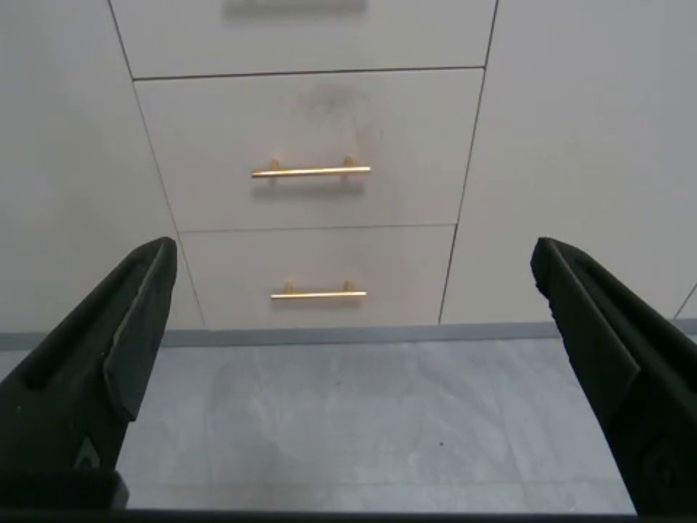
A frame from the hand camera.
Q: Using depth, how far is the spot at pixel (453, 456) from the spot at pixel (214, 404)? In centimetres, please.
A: ~44 cm
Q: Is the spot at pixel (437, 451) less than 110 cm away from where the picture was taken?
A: Yes
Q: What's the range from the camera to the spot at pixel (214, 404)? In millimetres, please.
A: ~879 mm
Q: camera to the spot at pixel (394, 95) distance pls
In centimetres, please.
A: ~58 cm
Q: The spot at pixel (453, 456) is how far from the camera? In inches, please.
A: ~32 in
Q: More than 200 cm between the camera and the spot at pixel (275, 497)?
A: No
